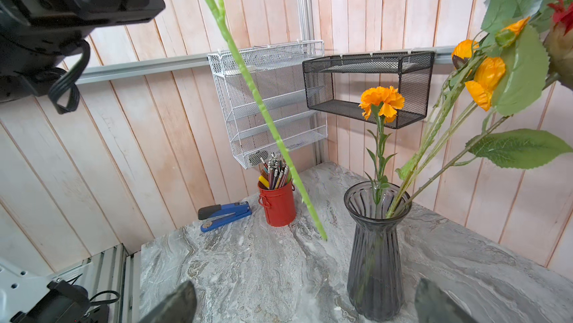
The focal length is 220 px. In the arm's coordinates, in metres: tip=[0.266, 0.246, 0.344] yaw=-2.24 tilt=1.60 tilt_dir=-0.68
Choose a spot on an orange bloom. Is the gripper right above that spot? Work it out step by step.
Orange bloom: pixel (379, 95)
Where the gripper would land: below the picture
Offset right in the picture ≈ 0.119 m
Offset up in the picture ≈ 0.314 m
Picture right, in the arm's axes = (cos(yaw), sin(yaw)) = (cos(-2.24), sin(-2.24)) = (-0.620, -0.784)
Picture up, in the arm's axes = (-sin(yaw), cos(yaw)) = (0.784, -0.620)
Move = offset right × picture right + offset up × picture up = 0.119 × (-0.620, -0.784) + 0.314 × (0.784, -0.620) = (0.172, -0.288) m
Target = tip + move = (0.266, 0.246) + (0.172, -0.288) = (0.438, -0.042) m
Distance to move = √(0.172² + (-0.288)²) = 0.335 m
Lined up (within 0.02 m)? 0.335 ≥ 0.02, so no
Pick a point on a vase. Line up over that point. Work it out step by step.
Vase: pixel (374, 277)
Where the gripper would land: below the picture
Offset right in the picture ≈ 0.078 m
Offset up in the picture ≈ 0.184 m
Picture right, in the arm's axes = (cos(yaw), sin(yaw)) = (cos(-2.24), sin(-2.24)) = (-0.620, -0.784)
Picture up, in the arm's axes = (-sin(yaw), cos(yaw)) = (0.784, -0.620)
Move = offset right × picture right + offset up × picture up = 0.078 × (-0.620, -0.784) + 0.184 × (0.784, -0.620) = (0.096, -0.175) m
Target = tip + move = (0.266, 0.246) + (0.096, -0.175) = (0.362, 0.071) m
Distance to move = √(0.096² + (-0.175)²) = 0.200 m
Already lined up (within 0.02 m)? 0.200 ≥ 0.02, so no
